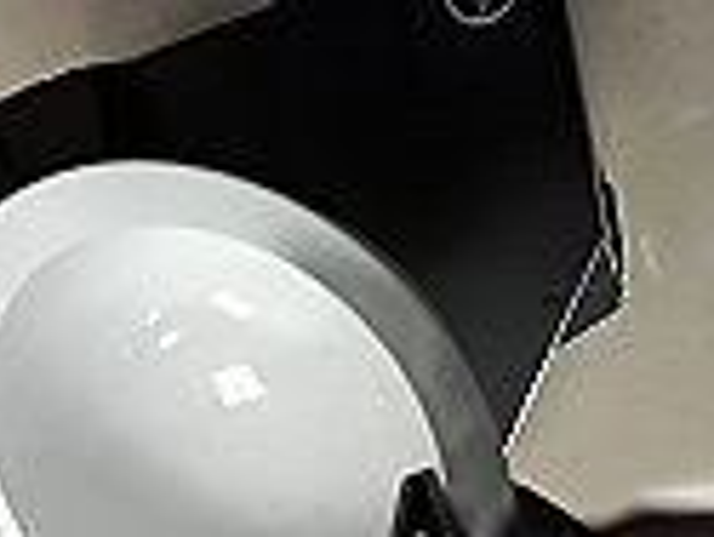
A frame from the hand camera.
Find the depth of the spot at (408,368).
15 cm
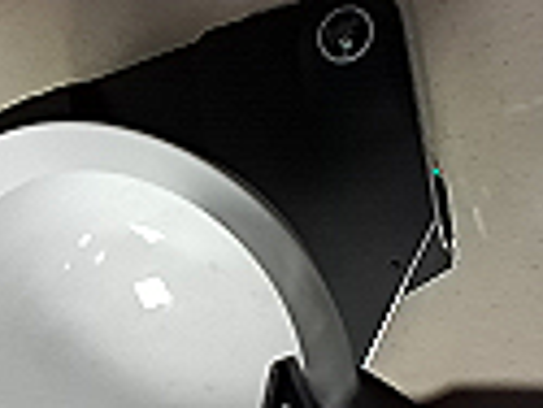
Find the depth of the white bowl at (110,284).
17 cm
